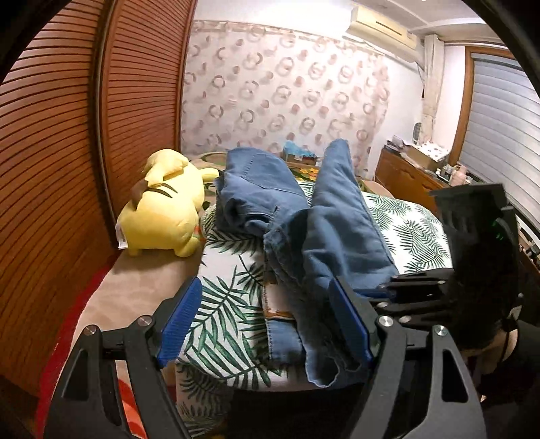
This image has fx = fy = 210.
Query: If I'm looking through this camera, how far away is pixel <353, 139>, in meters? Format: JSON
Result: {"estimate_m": 1.859}
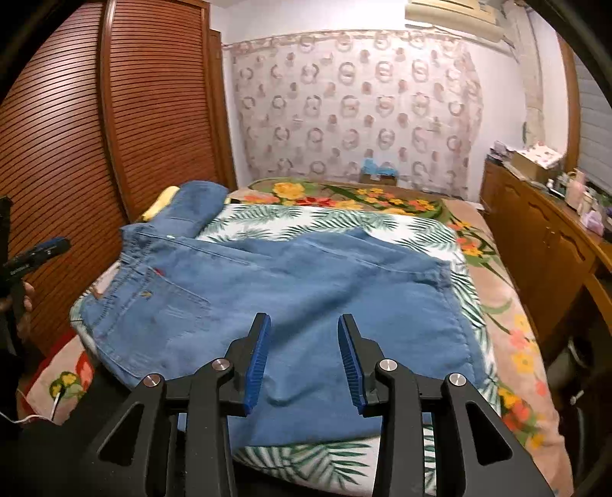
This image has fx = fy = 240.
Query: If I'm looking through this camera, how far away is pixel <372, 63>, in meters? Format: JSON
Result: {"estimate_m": 1.365}
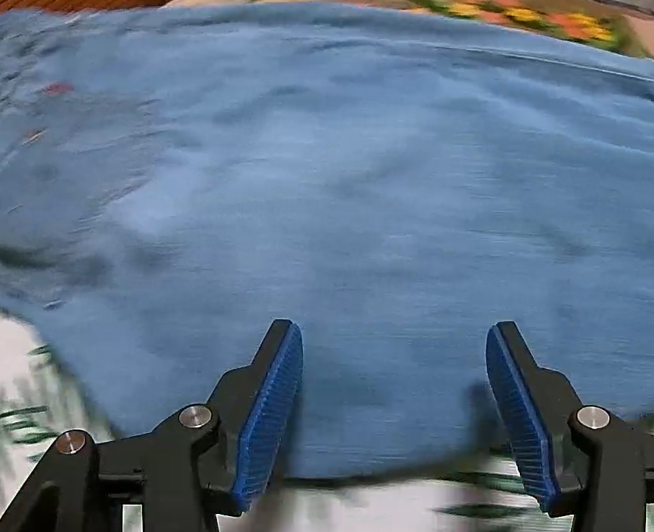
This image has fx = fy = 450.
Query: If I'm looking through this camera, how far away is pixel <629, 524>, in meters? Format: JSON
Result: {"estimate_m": 0.048}
